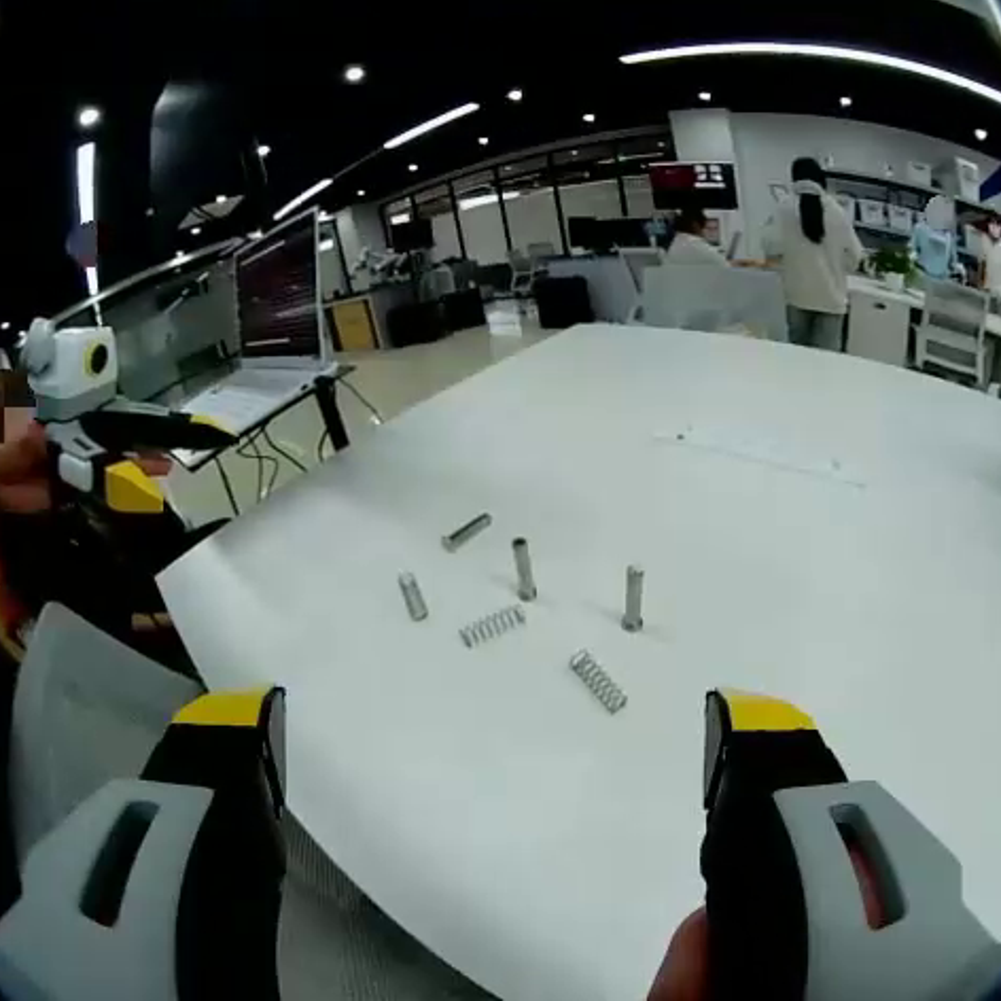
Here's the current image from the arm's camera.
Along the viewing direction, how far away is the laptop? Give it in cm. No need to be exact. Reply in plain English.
I'd say 64 centimeters.
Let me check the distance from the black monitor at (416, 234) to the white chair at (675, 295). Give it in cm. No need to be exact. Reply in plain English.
I'd say 488 centimeters.
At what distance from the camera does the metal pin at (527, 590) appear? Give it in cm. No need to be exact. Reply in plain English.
Somewhere near 37 centimeters.
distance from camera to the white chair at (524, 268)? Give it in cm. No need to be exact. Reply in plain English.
Roughly 518 centimeters.
